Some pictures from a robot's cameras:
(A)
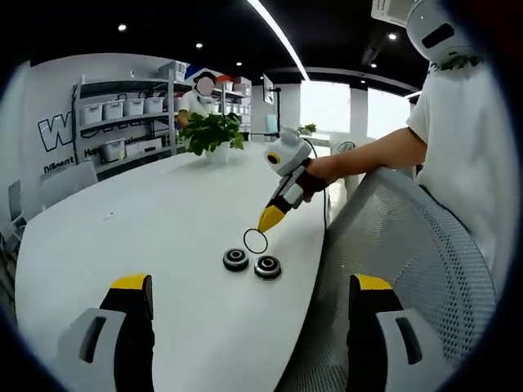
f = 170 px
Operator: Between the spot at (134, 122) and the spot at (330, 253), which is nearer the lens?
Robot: spot at (330, 253)
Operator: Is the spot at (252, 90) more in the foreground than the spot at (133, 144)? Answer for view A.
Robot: no
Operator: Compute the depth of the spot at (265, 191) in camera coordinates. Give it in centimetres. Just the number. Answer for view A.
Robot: 58
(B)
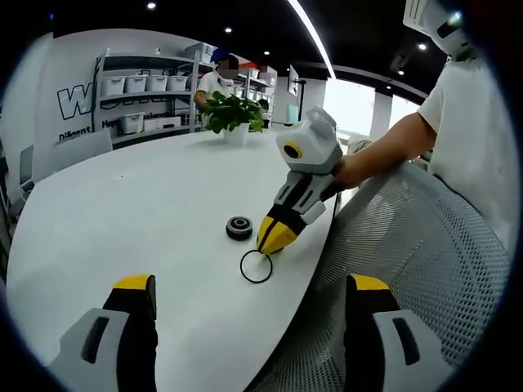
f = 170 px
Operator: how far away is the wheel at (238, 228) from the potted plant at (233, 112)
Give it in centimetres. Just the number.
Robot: 74
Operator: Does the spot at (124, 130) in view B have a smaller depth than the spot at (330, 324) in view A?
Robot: no
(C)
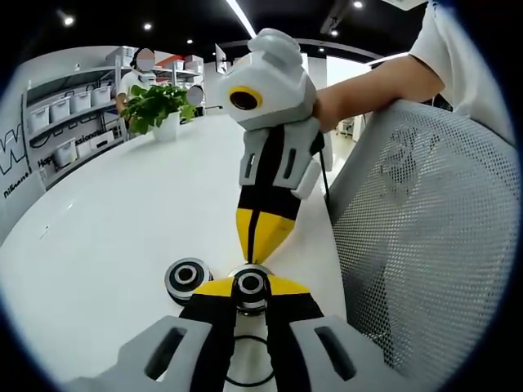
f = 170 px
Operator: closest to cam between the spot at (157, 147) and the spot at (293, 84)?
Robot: spot at (293, 84)
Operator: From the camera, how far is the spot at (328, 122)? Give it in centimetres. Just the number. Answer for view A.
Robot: 507
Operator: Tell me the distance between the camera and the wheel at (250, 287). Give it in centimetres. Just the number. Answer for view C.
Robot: 12
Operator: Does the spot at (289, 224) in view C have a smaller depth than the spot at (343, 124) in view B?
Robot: yes
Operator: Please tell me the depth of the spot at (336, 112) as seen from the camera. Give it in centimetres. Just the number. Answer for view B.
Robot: 482
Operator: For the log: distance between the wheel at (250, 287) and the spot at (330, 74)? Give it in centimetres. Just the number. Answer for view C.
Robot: 635
